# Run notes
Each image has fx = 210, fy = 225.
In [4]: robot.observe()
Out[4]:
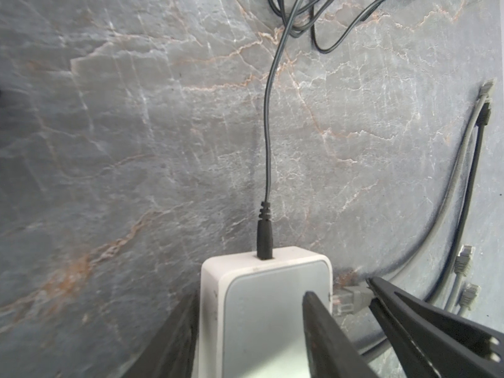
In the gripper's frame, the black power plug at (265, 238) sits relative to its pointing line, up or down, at 1.8 centimeters up.
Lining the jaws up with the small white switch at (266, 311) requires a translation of 1.0 centimeters right and 0.1 centimeters down.
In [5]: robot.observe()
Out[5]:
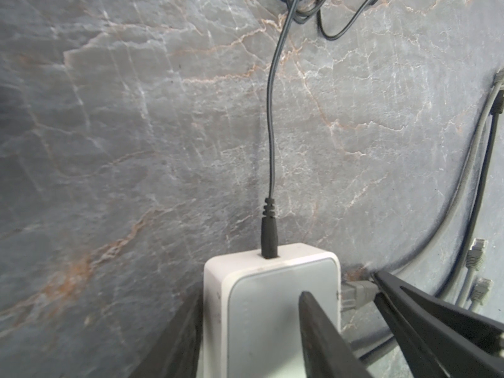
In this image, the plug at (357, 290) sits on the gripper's right.
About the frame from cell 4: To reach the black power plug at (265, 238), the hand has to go right.
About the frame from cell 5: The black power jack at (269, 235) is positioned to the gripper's right.
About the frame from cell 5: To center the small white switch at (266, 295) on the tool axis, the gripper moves 0.9 centimeters right and 1.0 centimeters up.
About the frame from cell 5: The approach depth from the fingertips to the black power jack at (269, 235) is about 1.9 centimeters.
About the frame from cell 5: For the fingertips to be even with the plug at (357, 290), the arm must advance 3.0 centimeters.
